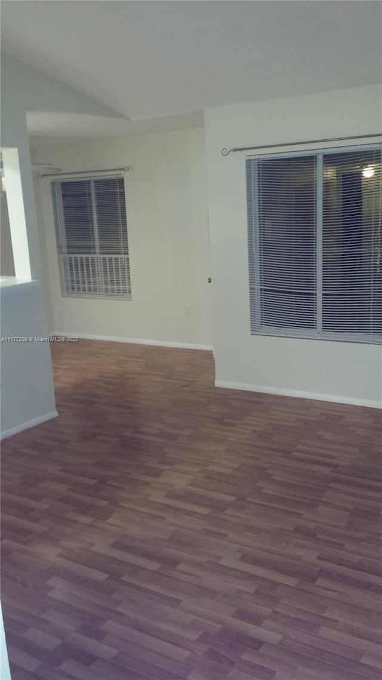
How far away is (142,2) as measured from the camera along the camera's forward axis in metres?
3.24

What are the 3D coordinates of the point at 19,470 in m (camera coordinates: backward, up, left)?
(-3.70, -0.80, 1.05)

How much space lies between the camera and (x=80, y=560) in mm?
2697

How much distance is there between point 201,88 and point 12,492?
9.91 feet

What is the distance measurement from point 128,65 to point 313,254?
1867mm

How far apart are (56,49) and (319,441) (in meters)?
3.03

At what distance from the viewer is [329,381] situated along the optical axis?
4602 mm

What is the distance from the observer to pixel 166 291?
21.7 feet

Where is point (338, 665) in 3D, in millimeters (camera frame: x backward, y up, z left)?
(-1998, -1083, -490)

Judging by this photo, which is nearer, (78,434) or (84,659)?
(84,659)

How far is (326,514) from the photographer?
296 centimetres

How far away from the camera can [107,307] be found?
23.4 ft

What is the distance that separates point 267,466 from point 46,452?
1460mm

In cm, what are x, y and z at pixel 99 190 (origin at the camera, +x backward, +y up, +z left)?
(-689, 172, 105)

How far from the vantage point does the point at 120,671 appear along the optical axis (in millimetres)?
2027

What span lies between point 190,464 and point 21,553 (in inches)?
46.7

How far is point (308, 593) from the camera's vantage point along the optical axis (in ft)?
7.79

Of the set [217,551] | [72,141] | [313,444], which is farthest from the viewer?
[72,141]

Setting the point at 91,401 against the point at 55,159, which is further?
the point at 55,159

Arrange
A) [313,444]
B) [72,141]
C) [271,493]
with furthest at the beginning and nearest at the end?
1. [72,141]
2. [313,444]
3. [271,493]

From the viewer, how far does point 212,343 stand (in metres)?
6.36

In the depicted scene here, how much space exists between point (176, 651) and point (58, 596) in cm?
60

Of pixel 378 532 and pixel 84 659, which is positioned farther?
pixel 378 532
